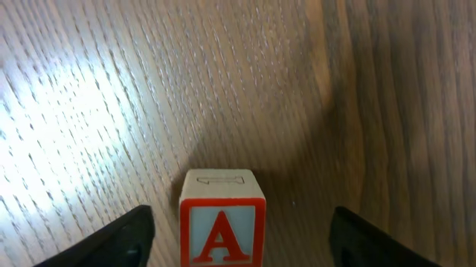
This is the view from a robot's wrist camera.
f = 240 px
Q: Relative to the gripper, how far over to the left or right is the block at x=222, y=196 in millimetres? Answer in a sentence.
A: Measured left/right from the fingertips, the block sits 5 millimetres left.
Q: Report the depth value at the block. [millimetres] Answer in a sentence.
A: Along the camera's viewing axis, the block is 82 millimetres out.
